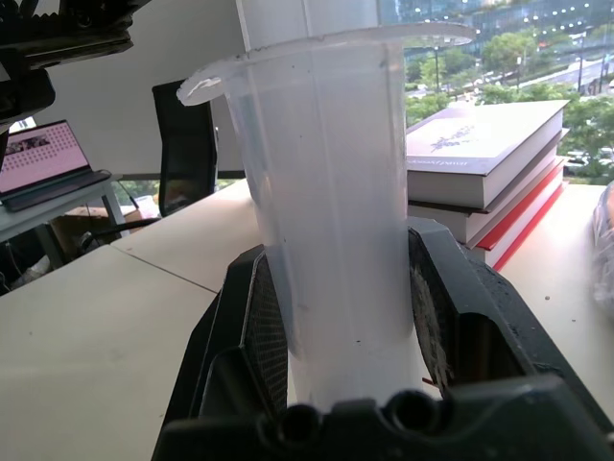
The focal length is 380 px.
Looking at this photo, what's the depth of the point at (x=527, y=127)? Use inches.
14.5 inches.

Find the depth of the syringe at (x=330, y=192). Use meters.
0.077 meters.

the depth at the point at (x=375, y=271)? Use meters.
0.083 meters.

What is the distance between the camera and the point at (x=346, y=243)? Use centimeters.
8.0 centimeters.

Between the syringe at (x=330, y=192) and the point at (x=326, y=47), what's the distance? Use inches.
1.1 inches.

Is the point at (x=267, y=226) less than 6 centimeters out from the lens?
No.

